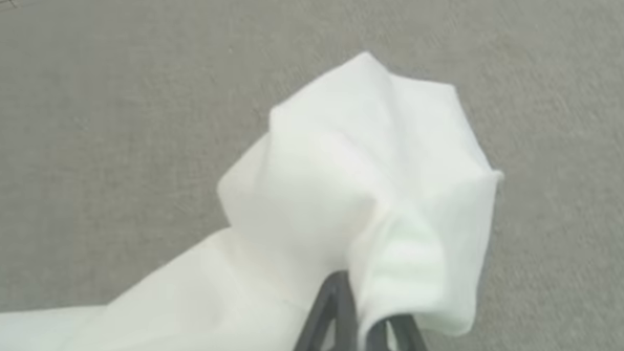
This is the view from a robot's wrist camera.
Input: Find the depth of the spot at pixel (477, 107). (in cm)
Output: 23.8 centimetres.
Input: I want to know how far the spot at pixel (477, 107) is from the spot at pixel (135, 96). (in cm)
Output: 16.4 centimetres.
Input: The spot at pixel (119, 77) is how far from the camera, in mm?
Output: 274 millimetres.
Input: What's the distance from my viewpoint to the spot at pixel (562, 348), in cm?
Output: 17.4 centimetres.
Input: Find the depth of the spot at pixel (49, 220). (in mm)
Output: 225 millimetres.
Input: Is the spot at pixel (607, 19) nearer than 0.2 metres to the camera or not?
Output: No.
